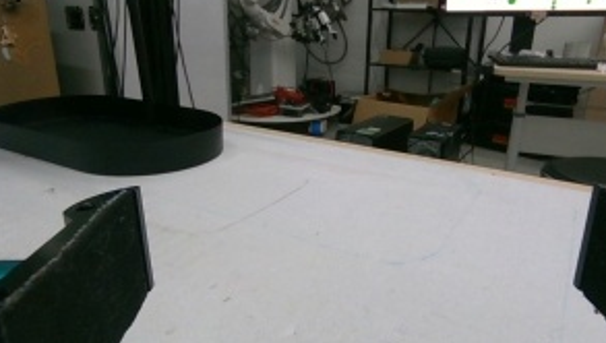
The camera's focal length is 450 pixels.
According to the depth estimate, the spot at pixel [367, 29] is 3.35 meters from the camera.
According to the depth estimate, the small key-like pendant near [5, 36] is 0.40 meters from the camera.
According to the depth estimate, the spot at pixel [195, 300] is 0.23 meters from the camera.
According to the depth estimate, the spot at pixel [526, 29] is 1.65 meters from the camera.
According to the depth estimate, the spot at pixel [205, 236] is 0.29 meters from the camera.
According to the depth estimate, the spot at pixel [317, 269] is 0.25 meters from the camera.
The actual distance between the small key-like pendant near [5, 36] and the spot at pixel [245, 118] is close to 2.90 meters.
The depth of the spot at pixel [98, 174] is 0.40 meters.
